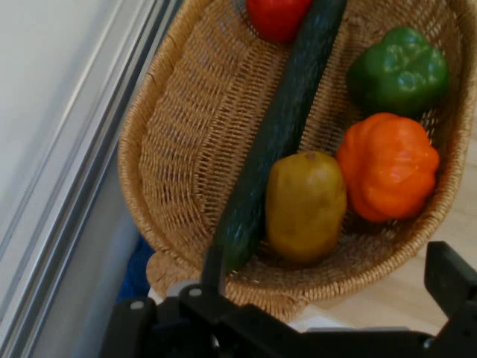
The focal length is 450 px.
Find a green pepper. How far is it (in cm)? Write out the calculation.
Location: (399, 71)
Edges: (372, 46), (425, 111)
Apparent span = sqrt((425 - 372)^2 + (111 - 46)^2) = 84 px
Physical span ≈ 6.9 cm
Depth = focal length * physical span / apparent span = 450 * 6.9 / 84 = 37.0 cm
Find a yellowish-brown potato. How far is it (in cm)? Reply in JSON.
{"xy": [305, 205], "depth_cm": 31.9}
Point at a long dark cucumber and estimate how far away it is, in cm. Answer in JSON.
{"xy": [287, 119], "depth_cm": 38.3}
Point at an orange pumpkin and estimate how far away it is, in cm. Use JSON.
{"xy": [389, 165], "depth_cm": 32.1}
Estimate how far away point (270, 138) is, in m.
0.375
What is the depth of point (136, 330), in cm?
10.9
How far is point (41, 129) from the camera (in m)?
0.513
